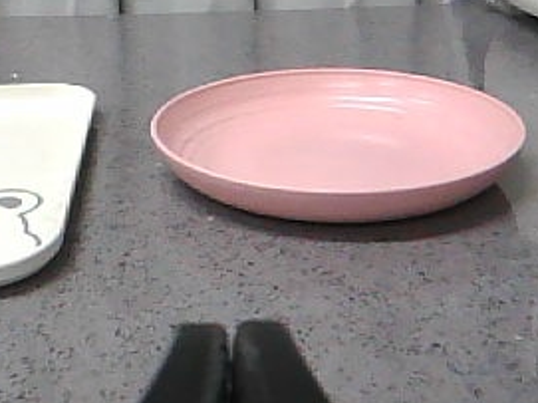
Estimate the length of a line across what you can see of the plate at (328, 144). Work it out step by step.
True size ≈ 18.9 cm
Endpoints: (157, 144), (521, 144)
Size in pixels = 521 − 157 = 364 px
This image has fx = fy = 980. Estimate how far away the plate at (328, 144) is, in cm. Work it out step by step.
Depth = focal length × true size ÷ size in pixels = 980 × 18.9 ÷ 364 = 50.9 cm
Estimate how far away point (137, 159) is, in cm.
55.8
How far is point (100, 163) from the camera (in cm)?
55.2
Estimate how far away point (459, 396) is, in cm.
34.2
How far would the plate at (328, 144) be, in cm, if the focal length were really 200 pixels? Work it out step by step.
Depth = focal length × true size ÷ size in pixels = 200 × 18.9 ÷ 364 = 10.4 cm
